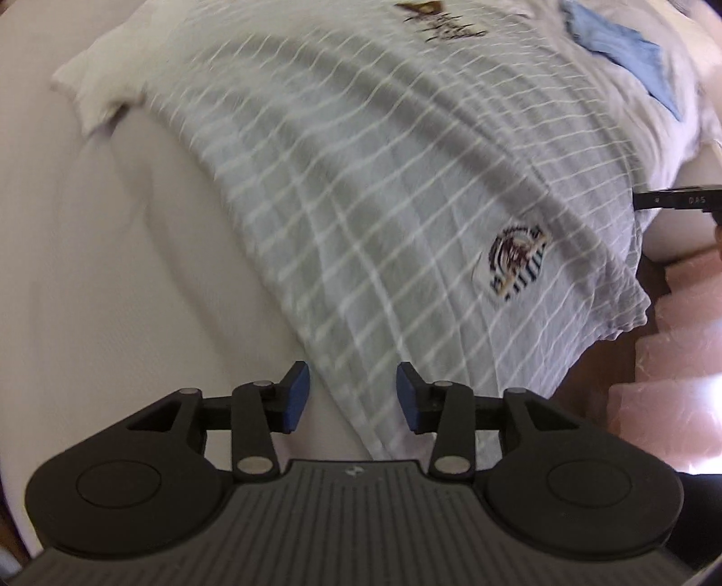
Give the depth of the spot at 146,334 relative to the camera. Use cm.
18 centimeters.
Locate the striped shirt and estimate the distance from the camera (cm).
361,216, 19 centimeters
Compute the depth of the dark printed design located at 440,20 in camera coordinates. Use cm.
29 centimeters.
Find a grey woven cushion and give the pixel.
Grey woven cushion not visible.
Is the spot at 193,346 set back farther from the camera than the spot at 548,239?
No.
